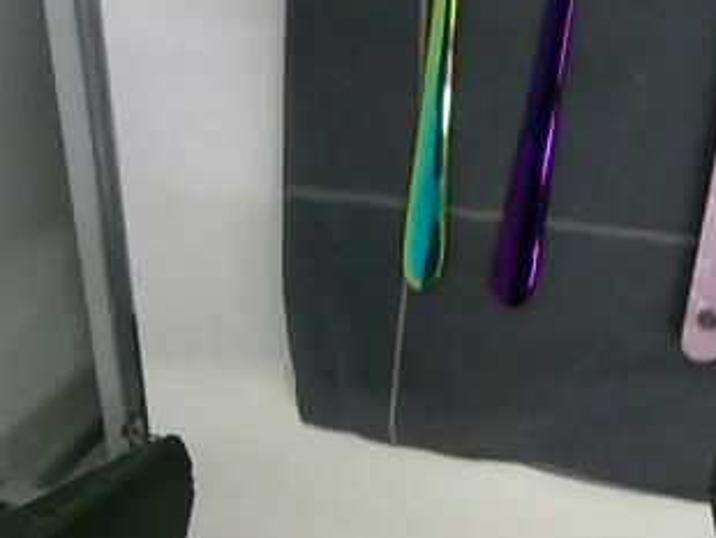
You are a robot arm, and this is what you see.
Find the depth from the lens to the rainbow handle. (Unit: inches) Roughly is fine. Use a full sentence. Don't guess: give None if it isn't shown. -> The estimated depth of the rainbow handle from the camera is 9 in.
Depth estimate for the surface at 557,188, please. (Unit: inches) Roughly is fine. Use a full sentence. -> Seen from the camera, the surface at 557,188 lies at a depth of 9 in.
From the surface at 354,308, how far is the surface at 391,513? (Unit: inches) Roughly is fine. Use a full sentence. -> The surface at 354,308 and the surface at 391,513 are 3 in apart.
